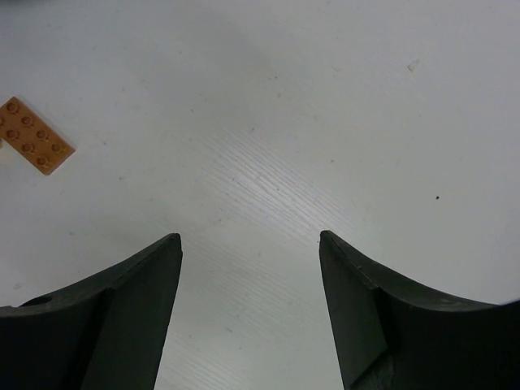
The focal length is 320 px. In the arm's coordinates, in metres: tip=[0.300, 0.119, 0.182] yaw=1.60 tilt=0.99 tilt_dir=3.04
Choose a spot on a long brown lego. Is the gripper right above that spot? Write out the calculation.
Long brown lego: at (22, 129)
Where the gripper would land: (224, 234)
Gap right in the picture ≈ -0.171 m
Gap up in the picture ≈ 0.090 m
Picture right, in the arm's axes = (cos(yaw), sin(yaw)) = (cos(1.60), sin(1.60)) = (-0.029, 1.000)
Picture up, in the arm's axes = (-sin(yaw), cos(yaw)) = (-1.000, -0.029)
Move = gap right * picture right + gap up * picture up = -0.171 * (-0.029, 1.000) + 0.090 * (-1.000, -0.029) = (-0.085, -0.174) m
New position = tip + move = (0.300, 0.119) + (-0.085, -0.174) = (0.215, -0.055) m
Length of the move = sqrt((-0.085)^2 + (-0.174)^2) = 0.194 m
Lined up (within 0.02 m)? 0.194 >= 0.02, so no
